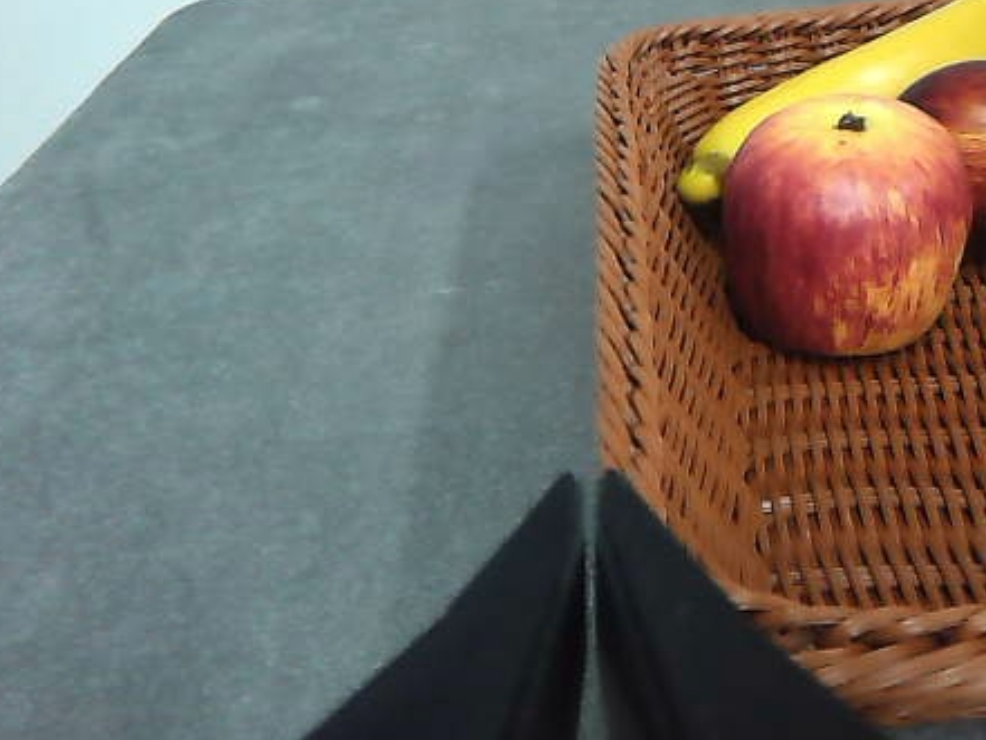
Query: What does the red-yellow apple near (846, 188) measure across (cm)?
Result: 6.6 cm.
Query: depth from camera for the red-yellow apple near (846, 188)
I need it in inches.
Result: 10.4 in.
